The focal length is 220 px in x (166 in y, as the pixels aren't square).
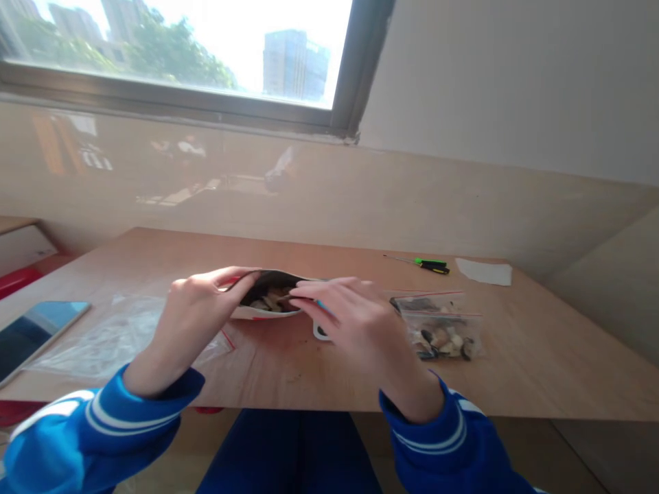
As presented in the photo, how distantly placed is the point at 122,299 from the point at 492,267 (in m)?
0.946

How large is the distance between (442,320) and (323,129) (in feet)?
1.964

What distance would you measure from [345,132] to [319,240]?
384 mm

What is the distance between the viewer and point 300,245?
0.680 m

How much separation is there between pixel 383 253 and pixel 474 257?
318mm

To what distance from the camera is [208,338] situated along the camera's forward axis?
0.183m

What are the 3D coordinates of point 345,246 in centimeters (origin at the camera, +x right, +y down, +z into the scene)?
(5.1, 0.0, 70.6)

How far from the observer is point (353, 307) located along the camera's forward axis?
167 mm

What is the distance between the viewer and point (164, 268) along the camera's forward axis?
489 millimetres

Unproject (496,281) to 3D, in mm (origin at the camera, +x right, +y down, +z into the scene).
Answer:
(481, 132, 657)

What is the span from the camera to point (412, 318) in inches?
16.79

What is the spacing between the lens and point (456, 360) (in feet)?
1.285

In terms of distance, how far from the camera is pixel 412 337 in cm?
39.5

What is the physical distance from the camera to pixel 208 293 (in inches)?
7.63

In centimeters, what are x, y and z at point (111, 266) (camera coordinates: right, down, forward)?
(-49.8, 5.9, 47.4)

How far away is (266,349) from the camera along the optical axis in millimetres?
362
